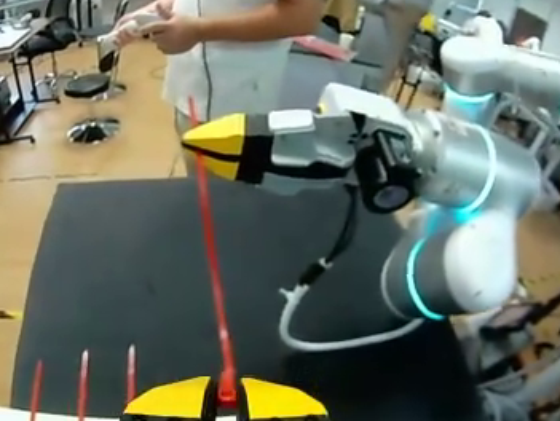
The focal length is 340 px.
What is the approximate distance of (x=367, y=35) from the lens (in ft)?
7.10

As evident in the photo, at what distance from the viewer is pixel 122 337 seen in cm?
39.0

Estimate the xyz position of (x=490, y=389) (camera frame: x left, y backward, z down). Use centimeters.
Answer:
(-78.4, -91.2, 60.7)

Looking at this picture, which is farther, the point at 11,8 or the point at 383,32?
the point at 11,8

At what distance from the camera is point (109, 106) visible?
7.665ft

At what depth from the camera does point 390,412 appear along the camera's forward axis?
0.39 metres

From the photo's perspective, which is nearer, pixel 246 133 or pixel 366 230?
pixel 246 133

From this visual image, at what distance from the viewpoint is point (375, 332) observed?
0.48m

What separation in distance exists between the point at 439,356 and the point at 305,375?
23.8cm

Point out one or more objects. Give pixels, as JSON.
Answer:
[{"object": "tape", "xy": [211, 255]}]

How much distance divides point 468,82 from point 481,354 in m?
0.99

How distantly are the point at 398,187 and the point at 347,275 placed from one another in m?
0.32

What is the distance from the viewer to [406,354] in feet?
1.53

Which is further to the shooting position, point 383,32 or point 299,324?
point 383,32

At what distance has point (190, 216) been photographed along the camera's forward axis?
1.895ft

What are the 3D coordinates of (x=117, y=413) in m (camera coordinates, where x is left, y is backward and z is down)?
(0.187, -0.315, 0.243)

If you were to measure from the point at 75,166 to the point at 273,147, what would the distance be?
1945 millimetres

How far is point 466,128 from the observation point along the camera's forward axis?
303 millimetres
